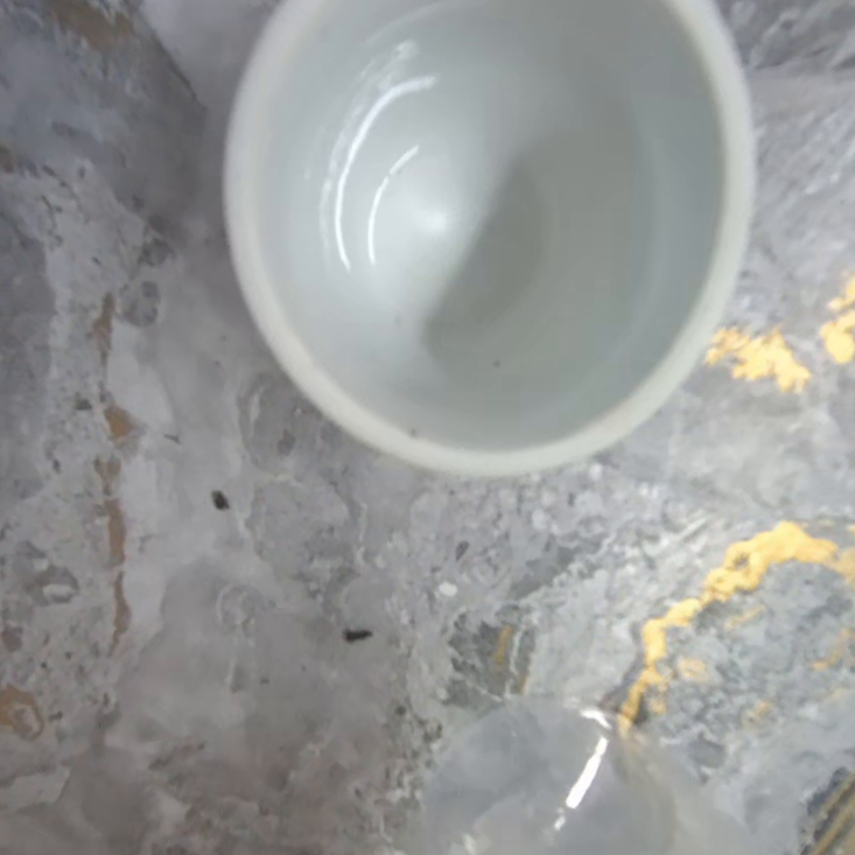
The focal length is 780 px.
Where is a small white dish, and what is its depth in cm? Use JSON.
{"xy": [490, 118], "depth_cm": 9.6}
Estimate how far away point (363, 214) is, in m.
0.100
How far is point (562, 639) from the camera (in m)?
0.116
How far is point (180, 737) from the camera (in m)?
0.121
